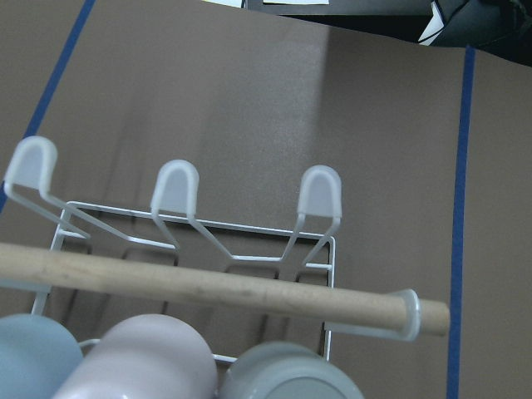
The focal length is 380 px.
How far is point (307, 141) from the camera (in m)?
0.366
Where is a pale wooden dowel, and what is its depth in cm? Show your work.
Location: (60, 269)
Edge pixels: (200, 304), (204, 271)
Apparent span = sqrt((204 - 200)**2 + (304 - 271)**2) = 33 px
Actual span ~ 1.3 cm
Distance = focal length * actual span / apparent span = 380 * 1.3 / 33 = 15.0 cm
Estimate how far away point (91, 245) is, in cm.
32.2
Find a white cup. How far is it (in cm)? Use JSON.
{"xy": [152, 357], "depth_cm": 17.6}
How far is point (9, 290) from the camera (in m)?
0.308
